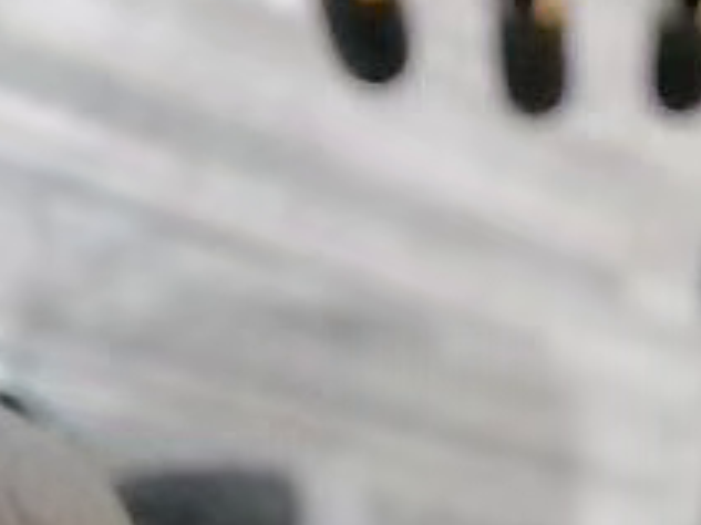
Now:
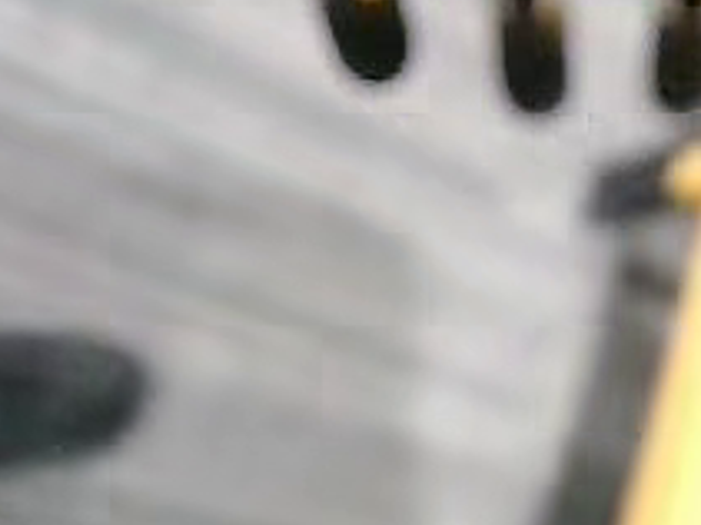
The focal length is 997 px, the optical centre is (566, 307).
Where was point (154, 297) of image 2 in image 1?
[305, 422]
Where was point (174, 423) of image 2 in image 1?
out of view
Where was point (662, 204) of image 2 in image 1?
out of view
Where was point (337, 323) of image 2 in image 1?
[479, 431]
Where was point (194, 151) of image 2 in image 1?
[332, 275]
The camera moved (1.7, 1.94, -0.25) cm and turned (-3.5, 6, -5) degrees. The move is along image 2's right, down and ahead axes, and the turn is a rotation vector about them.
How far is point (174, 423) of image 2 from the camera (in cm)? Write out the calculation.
Same point in image 1: out of view, so can't triangulate
Depth by eye ≈ 52.1 cm
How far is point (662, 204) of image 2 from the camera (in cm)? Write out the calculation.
Same point in image 1: out of view, so can't triangulate
Depth by eye ≈ 71.2 cm
